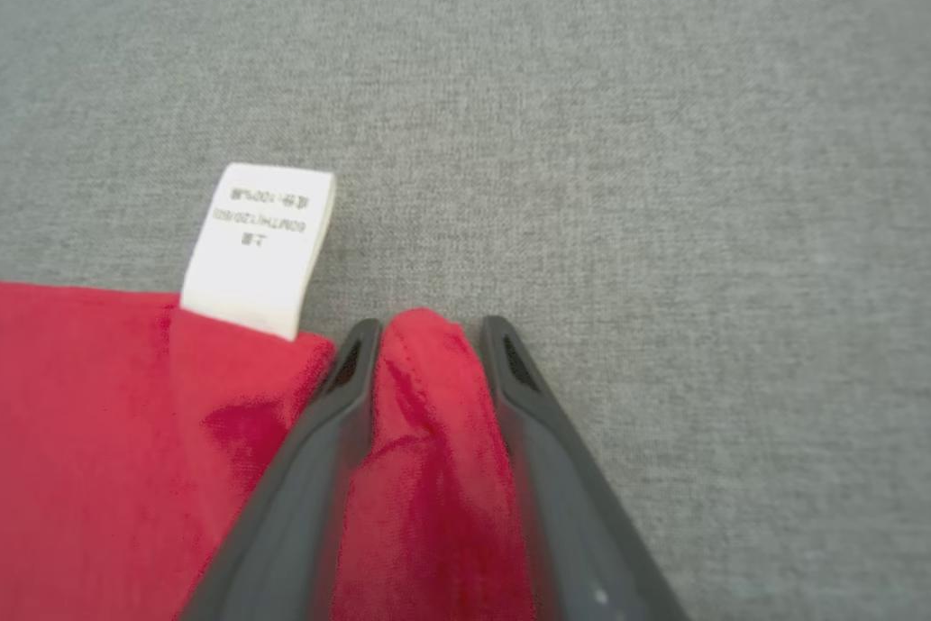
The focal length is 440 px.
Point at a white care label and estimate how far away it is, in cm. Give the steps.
Pixel: (256, 248)
Edge pixels: (235, 322), (281, 167)
Apparent size = sqrt((281 - 235)^2 + (322 - 167)^2) = 162 px
Real size ≈ 3.3 cm
Depth = focal length * real size / apparent size = 440 * 3.3 / 162 = 9.0 cm
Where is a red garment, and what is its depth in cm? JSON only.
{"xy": [18, 423], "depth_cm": 10.7}
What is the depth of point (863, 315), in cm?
8.8
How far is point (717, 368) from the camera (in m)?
0.089
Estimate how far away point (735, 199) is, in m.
0.099
